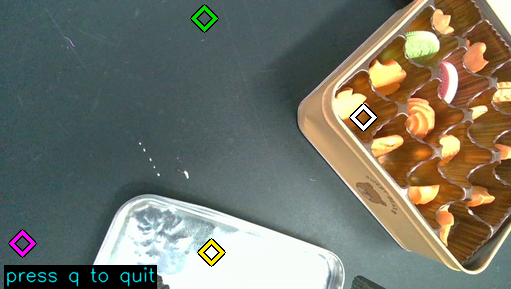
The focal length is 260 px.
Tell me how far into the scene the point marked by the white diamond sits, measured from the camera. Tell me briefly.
About 208 millimetres.
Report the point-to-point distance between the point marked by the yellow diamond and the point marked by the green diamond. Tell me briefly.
Around 186 millimetres, point to point.
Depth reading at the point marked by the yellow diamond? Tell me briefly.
Roughly 198 millimetres from the viewpoint.
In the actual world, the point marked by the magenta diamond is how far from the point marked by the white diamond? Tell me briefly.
257 millimetres or so.
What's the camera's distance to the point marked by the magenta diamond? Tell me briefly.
171 millimetres or so.
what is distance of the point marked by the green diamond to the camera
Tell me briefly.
Close to 212 millimetres.
